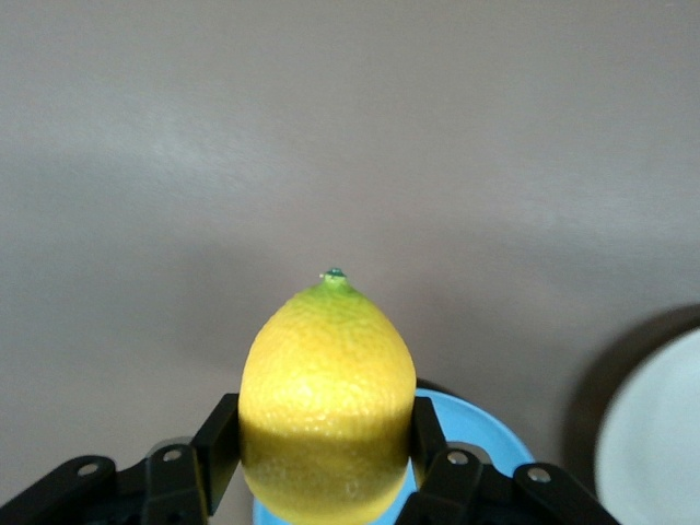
<question>At which pixel can you see the lemon, and how far away, in inches? It may not be in the frame, in which case answer NOT_FOUND.</question>
<answer>(x=327, y=396), 4.7 inches</answer>
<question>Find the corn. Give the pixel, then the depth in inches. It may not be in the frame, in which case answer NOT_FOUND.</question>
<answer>NOT_FOUND</answer>
